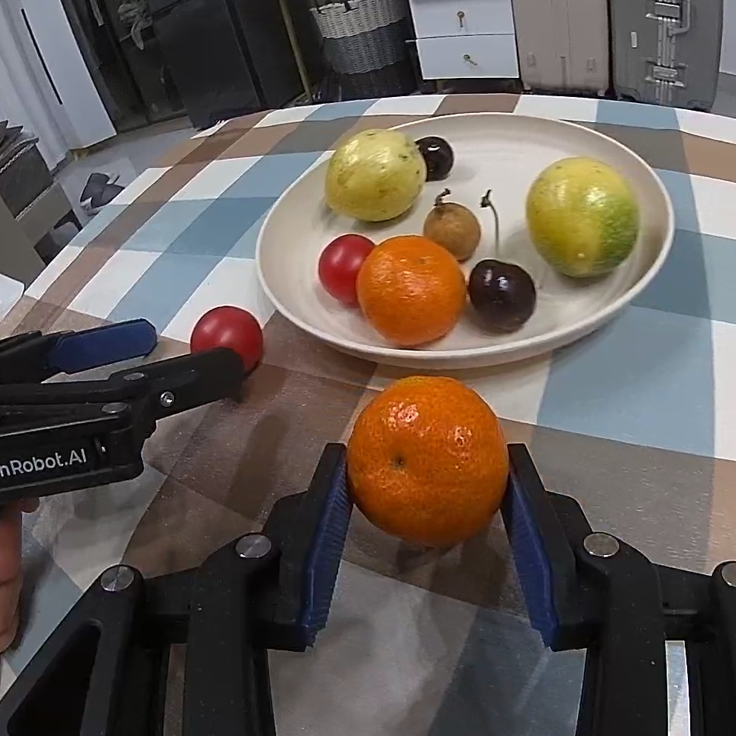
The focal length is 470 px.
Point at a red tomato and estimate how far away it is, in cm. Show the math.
Location: (340, 261)
Edges: (333, 296), (352, 234)
Apparent size = sqrt((352 - 333)^2 + (296 - 234)^2) = 65 px
True size ≈ 2.8 cm
Depth = focal length * true size / apparent size = 470 * 2.8 / 65 = 20.2 cm
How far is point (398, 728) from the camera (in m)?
0.097
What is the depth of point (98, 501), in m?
0.160
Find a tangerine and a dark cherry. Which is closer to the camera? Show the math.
Tangerine: pixel (425, 447), depth ≈ 10.0 cm
Dark cherry: pixel (501, 288), depth ≈ 16.5 cm
Comparison: 10.0 < 16.5
Answer: tangerine
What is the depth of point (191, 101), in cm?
181.1
